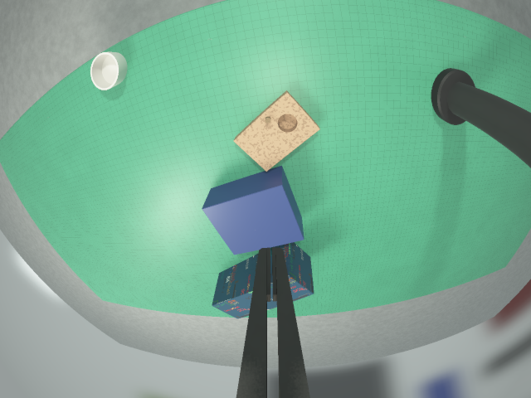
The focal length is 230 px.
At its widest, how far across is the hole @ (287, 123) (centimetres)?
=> About 3 cm.
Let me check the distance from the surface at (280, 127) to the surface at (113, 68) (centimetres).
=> About 28 cm.
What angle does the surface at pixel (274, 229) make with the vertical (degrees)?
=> About 90 degrees.
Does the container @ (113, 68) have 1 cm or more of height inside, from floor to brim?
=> Yes.
